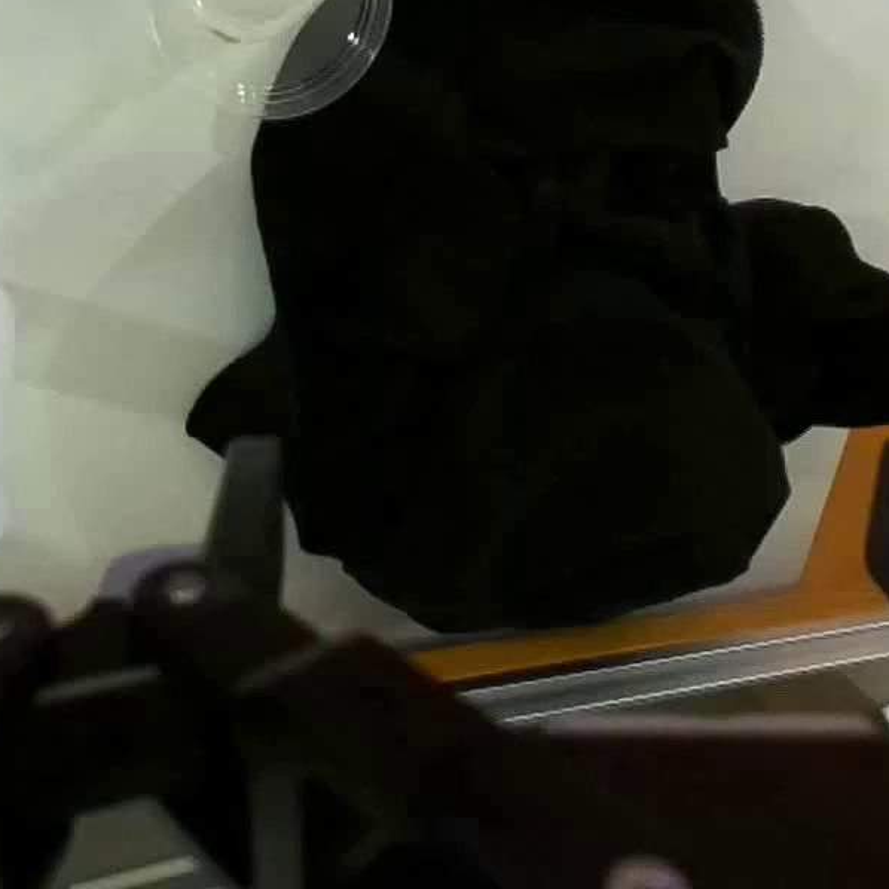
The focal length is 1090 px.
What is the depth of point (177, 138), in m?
0.53
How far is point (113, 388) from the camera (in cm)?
59.6
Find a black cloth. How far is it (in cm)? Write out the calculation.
Location: (547, 359)
Edges: (382, 54), (781, 505)
Size in the image = √((781 − 382)² + (505 − 54)²) = 602 px
Actual size ≈ 30.1 cm
Depth = focal length × actual size / size in the image = 1090 × 30.1 / 602 = 54.5 cm
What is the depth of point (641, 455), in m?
0.53
